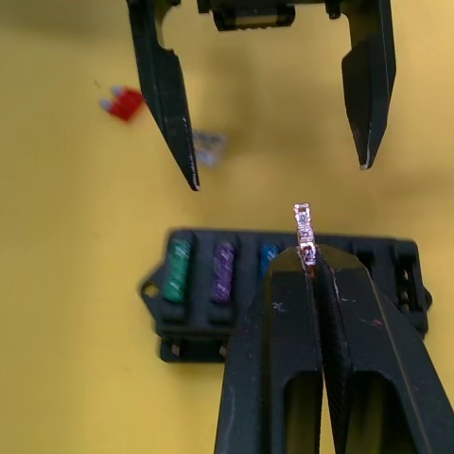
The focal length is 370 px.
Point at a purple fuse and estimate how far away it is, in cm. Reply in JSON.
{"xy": [225, 253], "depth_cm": 13.5}
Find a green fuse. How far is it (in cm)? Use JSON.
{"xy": [179, 251], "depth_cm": 13.5}
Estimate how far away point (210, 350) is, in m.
0.135
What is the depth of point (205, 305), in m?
0.131
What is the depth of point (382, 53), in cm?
13.7
